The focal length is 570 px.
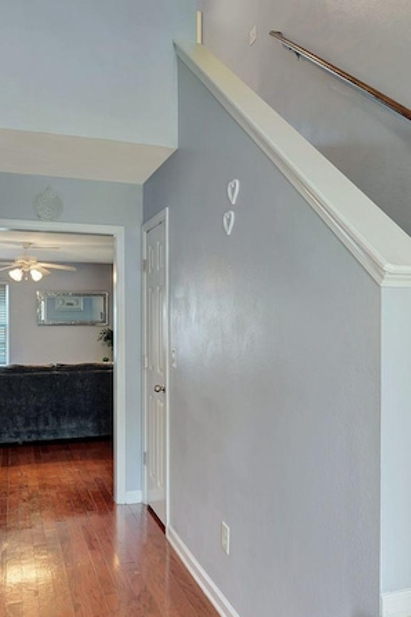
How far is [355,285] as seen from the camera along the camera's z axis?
161cm

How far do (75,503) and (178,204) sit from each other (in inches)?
97.5

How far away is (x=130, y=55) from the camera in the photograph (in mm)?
3401

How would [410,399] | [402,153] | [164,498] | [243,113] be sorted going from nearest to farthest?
[410,399]
[243,113]
[402,153]
[164,498]

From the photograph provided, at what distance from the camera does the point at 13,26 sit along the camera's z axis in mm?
3179

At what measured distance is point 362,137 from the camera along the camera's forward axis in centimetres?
341

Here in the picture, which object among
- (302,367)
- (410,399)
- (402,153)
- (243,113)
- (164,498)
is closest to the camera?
(410,399)

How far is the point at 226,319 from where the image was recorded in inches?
103

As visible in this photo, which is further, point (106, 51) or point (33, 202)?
point (33, 202)

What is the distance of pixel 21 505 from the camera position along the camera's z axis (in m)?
4.45

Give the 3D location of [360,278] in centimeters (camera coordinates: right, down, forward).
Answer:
(44, -8, 158)

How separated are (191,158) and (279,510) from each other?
1950 mm

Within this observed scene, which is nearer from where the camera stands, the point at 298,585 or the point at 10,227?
the point at 298,585

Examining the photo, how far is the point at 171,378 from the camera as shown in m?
3.58

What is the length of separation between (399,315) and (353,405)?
0.31 metres

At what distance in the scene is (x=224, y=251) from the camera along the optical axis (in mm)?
2653

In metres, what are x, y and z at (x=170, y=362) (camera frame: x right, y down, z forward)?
(-0.20, 0.34, 3.60)

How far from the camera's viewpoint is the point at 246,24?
17.0 ft

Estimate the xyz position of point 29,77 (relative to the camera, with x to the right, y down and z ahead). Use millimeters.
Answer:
(-932, -1241, 3206)

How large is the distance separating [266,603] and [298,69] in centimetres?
354

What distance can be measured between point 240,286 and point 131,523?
7.40ft

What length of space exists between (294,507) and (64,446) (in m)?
5.06

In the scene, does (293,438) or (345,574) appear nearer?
(345,574)
